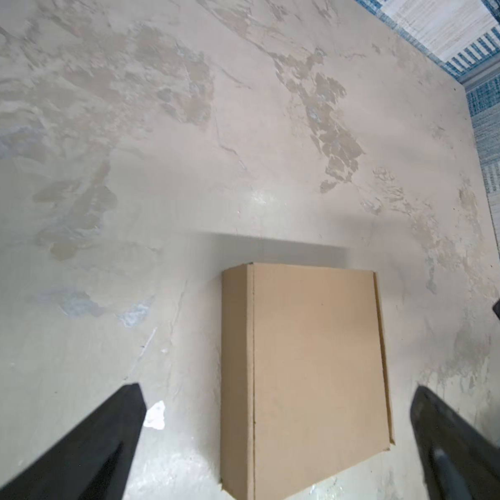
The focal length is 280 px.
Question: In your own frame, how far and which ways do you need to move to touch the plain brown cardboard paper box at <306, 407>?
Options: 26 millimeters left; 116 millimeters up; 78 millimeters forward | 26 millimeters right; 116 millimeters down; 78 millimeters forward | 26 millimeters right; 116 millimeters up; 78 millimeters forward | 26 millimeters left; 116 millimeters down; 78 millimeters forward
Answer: 26 millimeters right; 116 millimeters down; 78 millimeters forward

